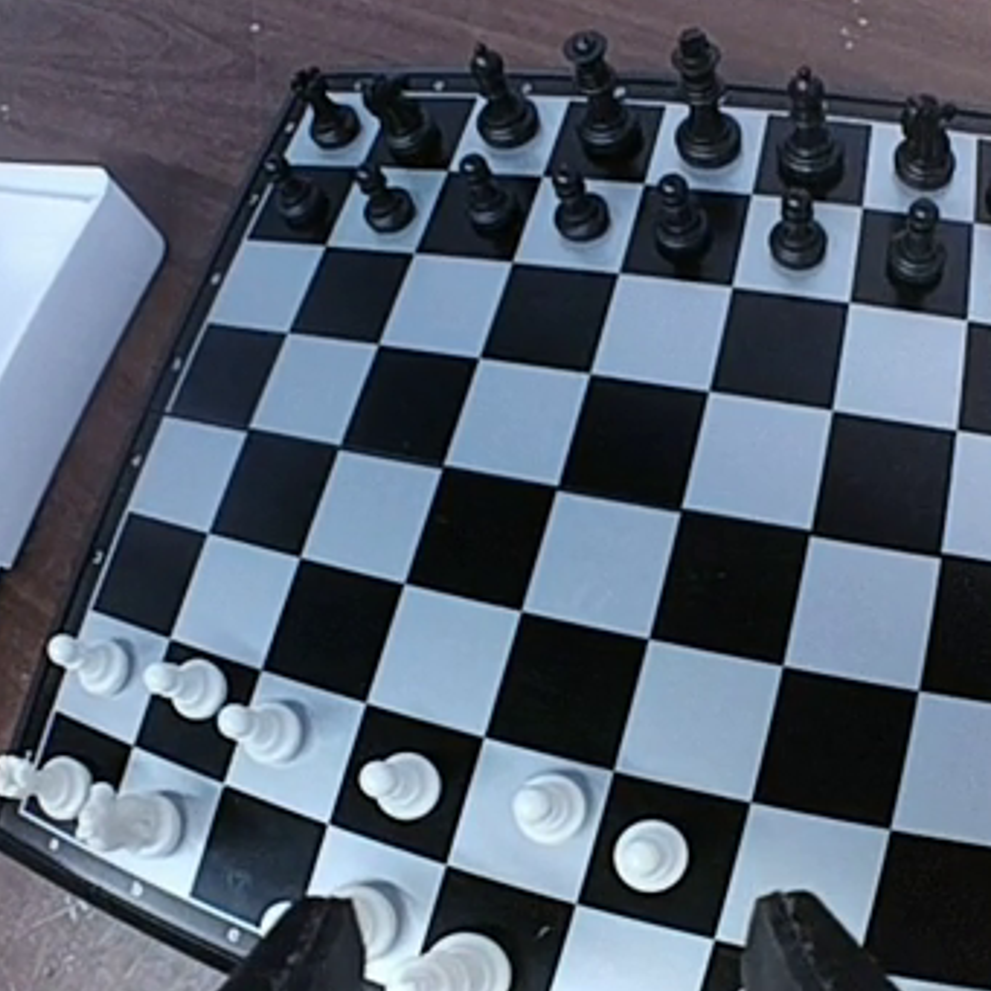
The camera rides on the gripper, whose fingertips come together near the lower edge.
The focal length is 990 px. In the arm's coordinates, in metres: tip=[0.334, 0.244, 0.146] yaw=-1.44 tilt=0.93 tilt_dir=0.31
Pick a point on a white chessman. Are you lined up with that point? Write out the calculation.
White chessman: at (460, 977)
Going straight down, the gripper lands at: (685, 924)
Gap right in the image ~ -0.048 m
Gap up in the image ~ -0.011 m
Image right, in the arm's axes = (cos(yaw), sin(yaw)) = (cos(-1.44), sin(-1.44)) = (0.130, -0.991)
Image up, in the arm's axes = (-sin(yaw), cos(yaw)) = (0.991, 0.130)
Move = gap right * image right + gap up * image up = -0.048 * (0.130, -0.991) + (-0.011) * (0.991, 0.130) = (-0.017, 0.046) m
New position = tip + move = (0.334, 0.244) + (-0.017, 0.046) = (0.317, 0.290) m
Distance to move = sqrt((-0.017)**2 + 0.046**2) = 0.049 m
Lined up (within 0.02 m)? 0.049 >= 0.02, so no
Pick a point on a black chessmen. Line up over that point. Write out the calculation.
Black chessmen: at (507, 120)
Going straight down, the gripper lands at: (685, 924)
Gap right in the image ~ -0.034 m
Gap up in the image ~ 0.223 m
Image right, in the arm's axes = (cos(yaw), sin(yaw)) = (cos(-1.44), sin(-1.44)) = (0.130, -0.991)
Image up, in the arm's axes = (-sin(yaw), cos(yaw)) = (0.991, 0.130)
Move = gap right * image right + gap up * image up = -0.034 * (0.130, -0.991) + 0.223 * (0.991, 0.130) = (0.217, 0.063) m
New position = tip + move = (0.334, 0.244) + (0.217, 0.063) = (0.551, 0.307) m
Distance to move = sqrt(0.217**2 + 0.063**2) = 0.226 m
Lined up before the move (within 0.02 m)? 0.226 >= 0.02, so no
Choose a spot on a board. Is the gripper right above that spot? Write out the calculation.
Board: at (739, 541)
Going straight down, the gripper lands at: (685, 924)
Gap right in the image ~ 0.018 m
Gap up in the image ~ 0.087 m
Image right, in the arm's axes = (cos(yaw), sin(yaw)) = (cos(-1.44), sin(-1.44)) = (0.130, -0.991)
Image up, in the arm's axes = (-sin(yaw), cos(yaw)) = (0.991, 0.130)
Move = gap right * image right + gap up * image up = 0.018 * (0.130, -0.991) + 0.087 * (0.991, 0.130) = (0.089, -0.007) m
New position = tip + move = (0.334, 0.244) + (0.089, -0.007) = (0.423, 0.237) m
Distance to move = sqrt(0.089**2 + (-0.007)**2) = 0.089 m
Lined up (within 0.02 m)? 0.089 >= 0.02, so no
